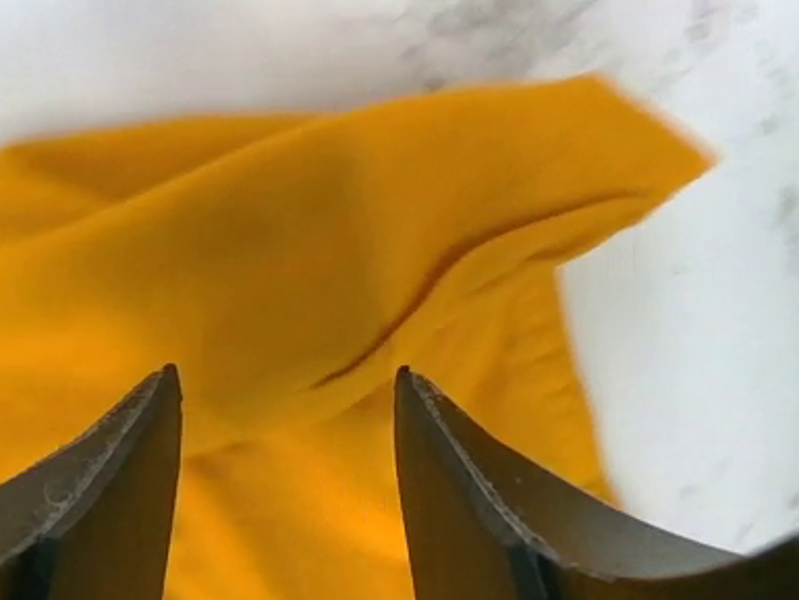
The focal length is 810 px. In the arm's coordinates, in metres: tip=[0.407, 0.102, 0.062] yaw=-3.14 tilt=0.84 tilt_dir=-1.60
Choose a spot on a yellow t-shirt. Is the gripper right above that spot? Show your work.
Yellow t-shirt: pixel (285, 256)
Spot straight below the gripper: (283, 373)
Error right in the image ≈ 0.001 m
Error up in the image ≈ 0.025 m
Image right, in the arm's axes = (cos(yaw), sin(yaw)) = (cos(-3.14), sin(-3.14)) = (-1.000, -0.002)
Image up, in the arm's axes = (-sin(yaw), cos(yaw)) = (0.002, -1.000)
Move = error right × image right + error up × image up = 0.001 × (-1.000, -0.002) + 0.025 × (0.002, -1.000) = (-0.001, -0.025) m
Goal = tip + move = (0.407, 0.102) + (-0.001, -0.025) = (0.406, 0.077) m
Length of the move = √((-0.001)² + (-0.025)²) = 0.025 m
Lined up (within 0.02 m)? 0.025 ≥ 0.02, so no
